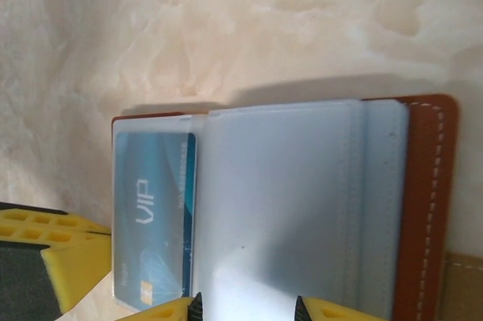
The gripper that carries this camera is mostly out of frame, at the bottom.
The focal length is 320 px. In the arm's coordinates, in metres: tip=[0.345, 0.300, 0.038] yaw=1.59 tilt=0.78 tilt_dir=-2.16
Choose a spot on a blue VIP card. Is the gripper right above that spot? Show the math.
Blue VIP card: at (154, 162)
Where the gripper would land: (272, 300)
Gap right in the picture ≈ -0.062 m
Gap up in the picture ≈ 0.048 m
Picture right, in the arm's axes = (cos(yaw), sin(yaw)) = (cos(1.59), sin(1.59)) = (-0.019, 1.000)
Picture up, in the arm's axes = (-sin(yaw), cos(yaw)) = (-1.000, -0.019)
Move = gap right · picture right + gap up · picture up = -0.062 · (-0.019, 1.000) + 0.048 · (-1.000, -0.019) = (-0.047, -0.063) m
Target = tip + move = (0.345, 0.300) + (-0.047, -0.063) = (0.298, 0.237) m
Length of the move = √((-0.047)² + (-0.063)²) = 0.079 m
Lined up (within 0.02 m)? 0.079 ≥ 0.02, so no
